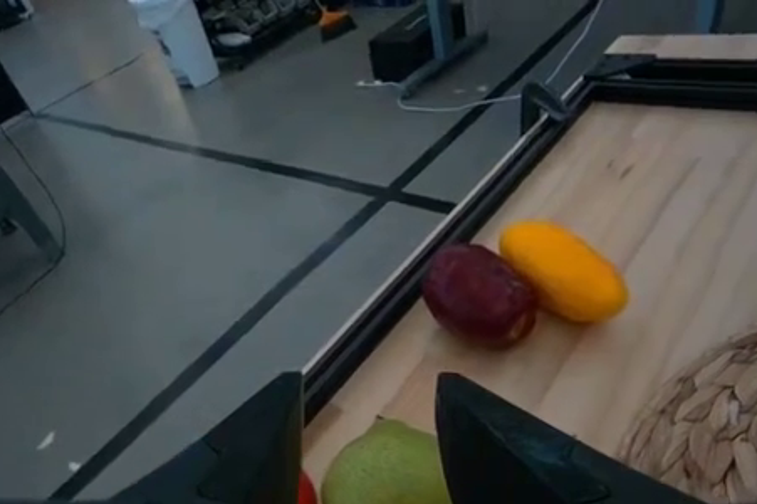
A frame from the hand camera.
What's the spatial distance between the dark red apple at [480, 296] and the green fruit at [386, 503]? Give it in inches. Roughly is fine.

Around 7 in, point to point.

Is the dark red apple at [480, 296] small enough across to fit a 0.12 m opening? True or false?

True

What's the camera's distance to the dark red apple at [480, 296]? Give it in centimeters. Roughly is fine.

It's about 38 cm away.

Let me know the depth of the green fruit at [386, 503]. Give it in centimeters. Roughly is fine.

Somewhere near 27 cm.

